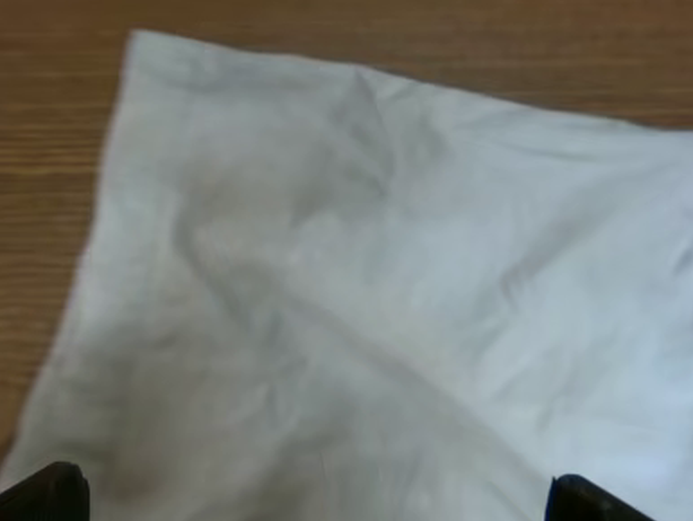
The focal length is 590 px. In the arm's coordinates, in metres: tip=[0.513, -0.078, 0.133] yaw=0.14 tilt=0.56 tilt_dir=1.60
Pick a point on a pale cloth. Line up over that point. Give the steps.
Pale cloth: at (440, 295)
Spot straight below the gripper: (294, 409)
Gap right in the image ~ 0.060 m
Gap up in the image ~ 0.047 m
Image right, in the arm's axes = (cos(yaw), sin(yaw)) = (cos(0.14), sin(0.14)) = (0.990, 0.140)
Image up, in the arm's axes = (-sin(yaw), cos(yaw)) = (-0.140, 0.990)
Move = gap right * image right + gap up * image up = 0.060 * (0.990, 0.140) + 0.047 * (-0.140, 0.990) = (0.053, 0.055) m
Goal = tip + move = (0.513, -0.078) + (0.053, 0.055) = (0.566, -0.023) m
Distance to move = sqrt(0.053**2 + 0.055**2) = 0.076 m
Lined up already (within 0.02 m)? 0.076 >= 0.02, so no
